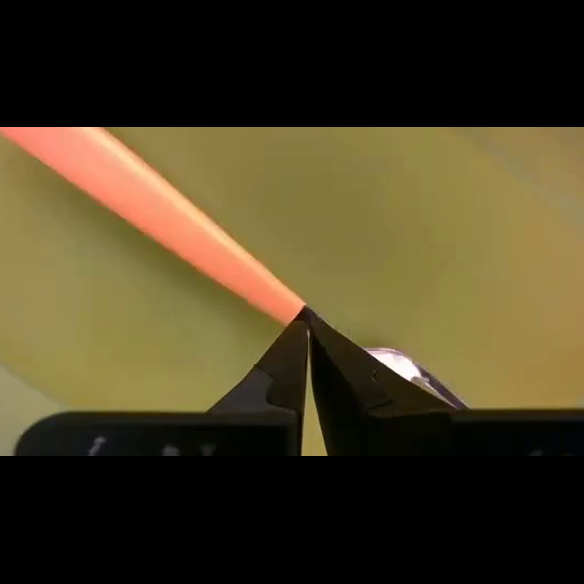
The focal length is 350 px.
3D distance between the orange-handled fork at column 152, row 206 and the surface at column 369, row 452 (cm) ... 9.6
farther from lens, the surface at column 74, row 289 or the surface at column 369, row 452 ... surface at column 74, row 289
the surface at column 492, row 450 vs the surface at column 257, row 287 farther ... surface at column 257, row 287
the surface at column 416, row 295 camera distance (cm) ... 12.8
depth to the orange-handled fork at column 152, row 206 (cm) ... 11.3
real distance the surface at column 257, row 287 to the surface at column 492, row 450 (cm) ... 9.3
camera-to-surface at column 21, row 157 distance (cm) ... 11.4
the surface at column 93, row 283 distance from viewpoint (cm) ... 12.4
